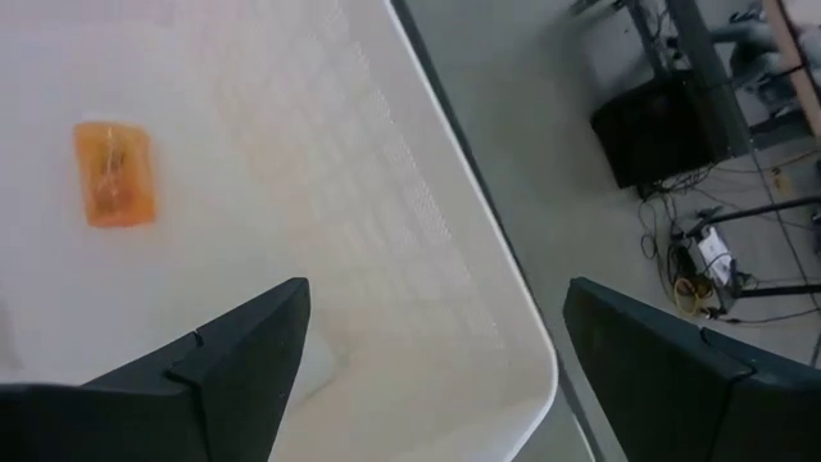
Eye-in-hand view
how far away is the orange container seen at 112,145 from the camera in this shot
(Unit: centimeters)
28.3
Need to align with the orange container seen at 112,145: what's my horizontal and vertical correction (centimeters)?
21.3 to the left, 1.0 up
